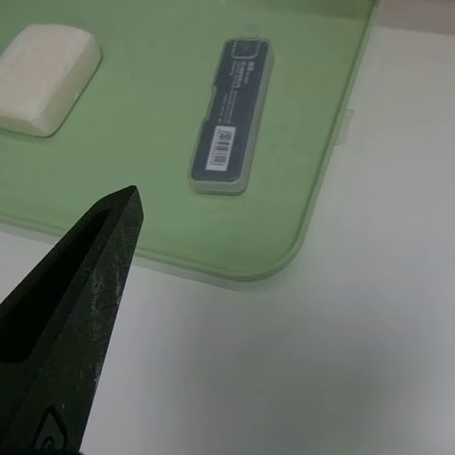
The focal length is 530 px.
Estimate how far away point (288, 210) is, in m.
0.324
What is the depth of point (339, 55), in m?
0.380
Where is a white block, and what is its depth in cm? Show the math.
Position in the image: (34, 83)
Edge pixels: (5, 128), (69, 26)
Span in the image = sqrt((69 - 5)^2 + (128 - 26)^2) = 120 px
True span: about 8.9 cm
Distance from the camera = focal length * true span / span in the image = 530 * 8.9 / 120 = 39.3 cm
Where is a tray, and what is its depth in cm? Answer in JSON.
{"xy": [163, 2], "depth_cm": 42.8}
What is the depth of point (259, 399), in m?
0.273
